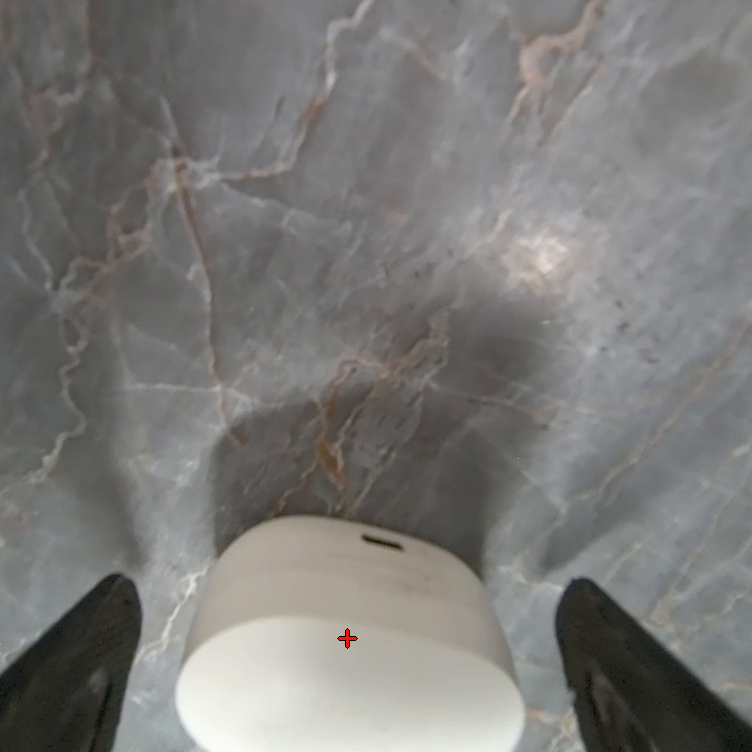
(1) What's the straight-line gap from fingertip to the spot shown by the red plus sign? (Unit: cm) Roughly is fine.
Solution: 2 cm
